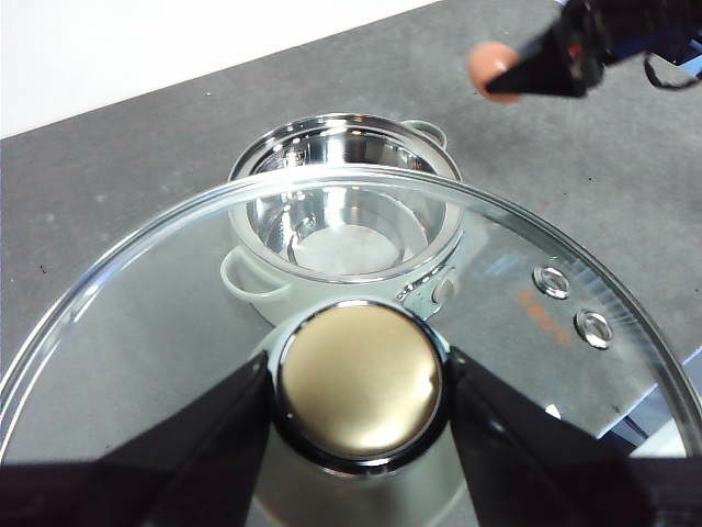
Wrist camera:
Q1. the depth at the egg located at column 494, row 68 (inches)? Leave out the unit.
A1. 17.5

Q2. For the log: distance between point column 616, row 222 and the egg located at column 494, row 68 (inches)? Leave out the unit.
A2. 12.7

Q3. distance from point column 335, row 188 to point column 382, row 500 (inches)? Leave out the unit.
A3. 5.9

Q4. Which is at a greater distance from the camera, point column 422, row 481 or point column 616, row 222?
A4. point column 616, row 222

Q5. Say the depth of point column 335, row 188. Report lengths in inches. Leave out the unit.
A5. 9.3

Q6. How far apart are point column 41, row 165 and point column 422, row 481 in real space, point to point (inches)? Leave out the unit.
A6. 29.4

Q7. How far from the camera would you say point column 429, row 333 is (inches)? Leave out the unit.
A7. 4.7

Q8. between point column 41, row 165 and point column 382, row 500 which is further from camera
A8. point column 41, row 165

